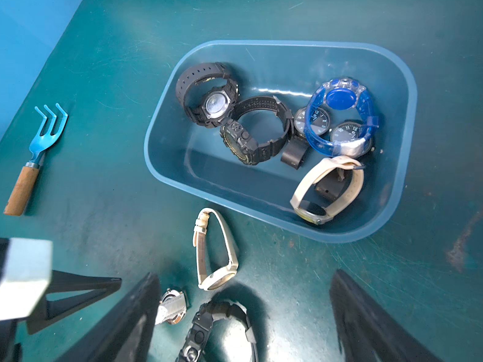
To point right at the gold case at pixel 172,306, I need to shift 6.8cm left and 11.9cm down.
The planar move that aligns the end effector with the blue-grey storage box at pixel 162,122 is 9.2cm left and 2.9cm up.
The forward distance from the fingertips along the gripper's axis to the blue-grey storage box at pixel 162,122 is 18.0cm.
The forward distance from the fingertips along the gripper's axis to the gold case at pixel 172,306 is 6.6cm.
